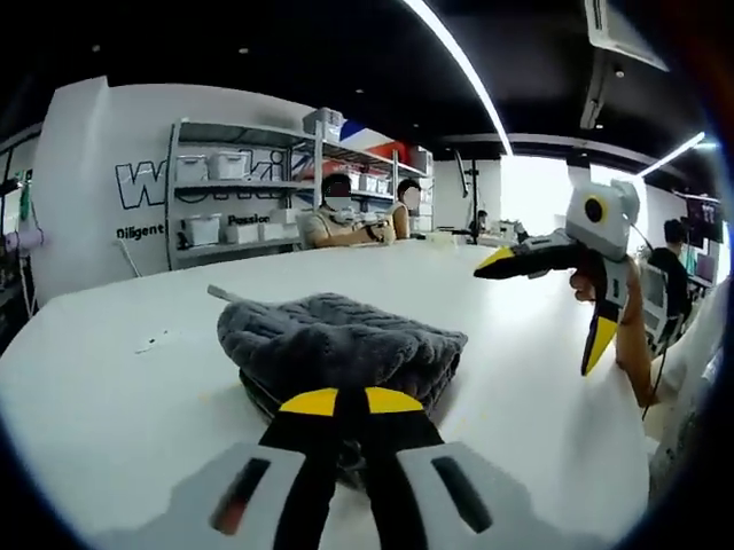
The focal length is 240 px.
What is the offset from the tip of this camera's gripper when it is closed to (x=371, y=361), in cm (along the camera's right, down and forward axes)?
(0.7, -0.3, 0.7)

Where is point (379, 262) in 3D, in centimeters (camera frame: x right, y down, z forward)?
(5.3, -4.3, 76.8)

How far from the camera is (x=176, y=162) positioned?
1367 mm

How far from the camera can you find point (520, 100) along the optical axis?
2477 millimetres

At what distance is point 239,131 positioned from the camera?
6.023 ft

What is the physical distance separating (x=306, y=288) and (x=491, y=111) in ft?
12.744

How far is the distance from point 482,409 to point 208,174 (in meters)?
2.279

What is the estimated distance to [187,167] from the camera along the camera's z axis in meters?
1.474

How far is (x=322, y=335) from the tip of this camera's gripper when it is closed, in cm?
3.0

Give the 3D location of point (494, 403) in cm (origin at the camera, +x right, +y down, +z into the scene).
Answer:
(12.2, 11.8, 17.7)

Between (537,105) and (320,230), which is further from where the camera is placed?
(537,105)

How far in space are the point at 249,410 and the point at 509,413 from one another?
23.7 centimetres

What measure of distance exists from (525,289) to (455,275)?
187 mm

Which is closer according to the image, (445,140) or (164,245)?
(164,245)

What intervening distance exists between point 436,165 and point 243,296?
5.480m

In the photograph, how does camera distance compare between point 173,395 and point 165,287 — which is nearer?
point 173,395

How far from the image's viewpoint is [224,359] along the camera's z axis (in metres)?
0.258

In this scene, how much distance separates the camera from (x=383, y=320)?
225 millimetres

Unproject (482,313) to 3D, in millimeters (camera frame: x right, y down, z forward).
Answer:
(200, 62, 367)

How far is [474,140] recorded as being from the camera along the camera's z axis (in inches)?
164.31

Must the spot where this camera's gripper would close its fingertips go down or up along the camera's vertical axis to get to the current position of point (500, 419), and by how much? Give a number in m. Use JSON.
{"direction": "down", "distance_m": 0.073}

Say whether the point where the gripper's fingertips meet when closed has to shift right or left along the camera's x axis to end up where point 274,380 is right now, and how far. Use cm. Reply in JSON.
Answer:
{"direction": "left", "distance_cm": 5.4}

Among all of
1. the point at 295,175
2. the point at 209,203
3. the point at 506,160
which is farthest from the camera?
the point at 506,160

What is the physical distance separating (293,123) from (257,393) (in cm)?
344.4

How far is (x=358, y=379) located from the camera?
0.126 meters

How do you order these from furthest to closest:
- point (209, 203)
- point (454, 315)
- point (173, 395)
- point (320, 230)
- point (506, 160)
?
point (506, 160) > point (209, 203) > point (320, 230) > point (454, 315) > point (173, 395)

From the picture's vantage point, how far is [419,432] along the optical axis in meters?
0.069
